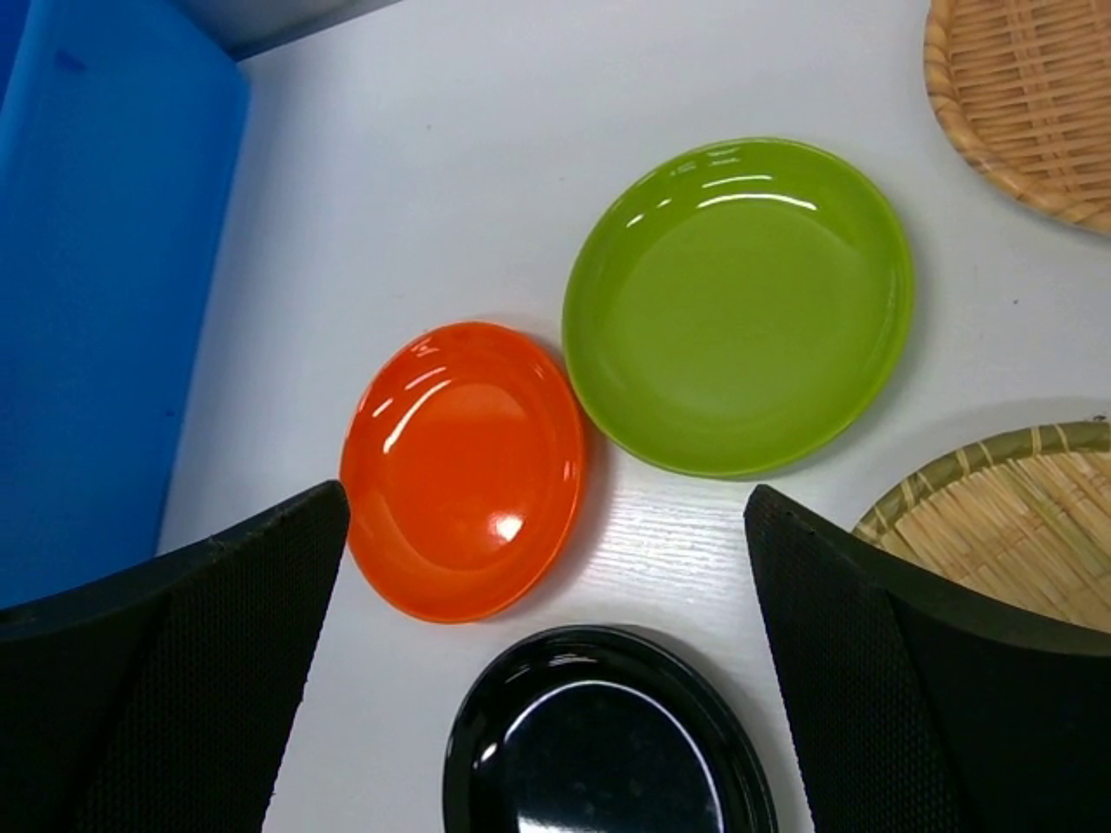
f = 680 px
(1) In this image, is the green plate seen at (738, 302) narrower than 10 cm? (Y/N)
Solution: N
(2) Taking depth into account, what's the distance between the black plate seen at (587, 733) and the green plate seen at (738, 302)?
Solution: 19.7 cm
